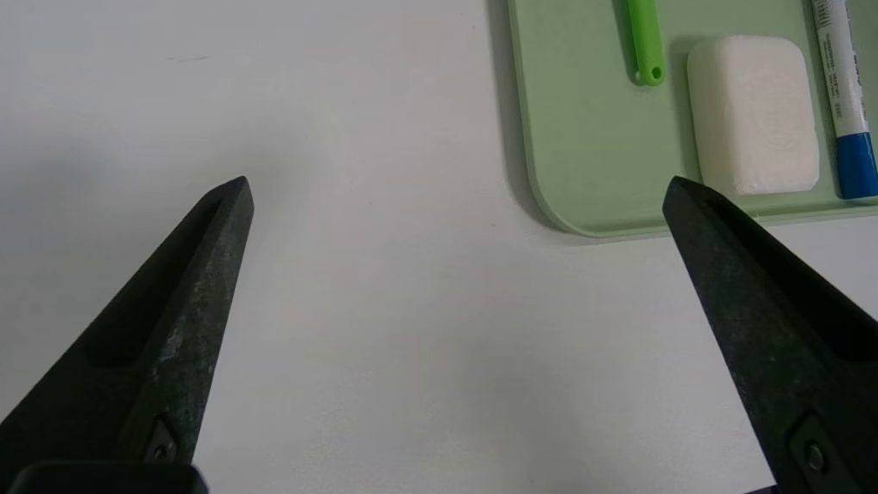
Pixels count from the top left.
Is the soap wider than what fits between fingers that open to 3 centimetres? yes
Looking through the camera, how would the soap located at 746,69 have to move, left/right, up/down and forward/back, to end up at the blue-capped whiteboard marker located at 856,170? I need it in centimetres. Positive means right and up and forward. +8.6, -5.1, +3.4
